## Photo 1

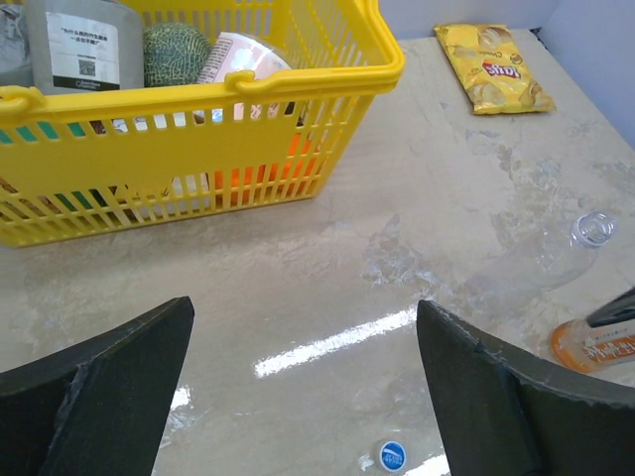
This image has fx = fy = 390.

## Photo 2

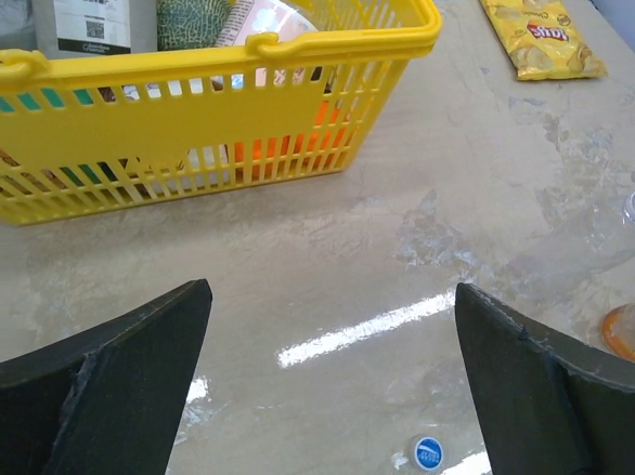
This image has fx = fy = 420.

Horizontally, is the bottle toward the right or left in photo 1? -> right
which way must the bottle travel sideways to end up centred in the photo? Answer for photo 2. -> left
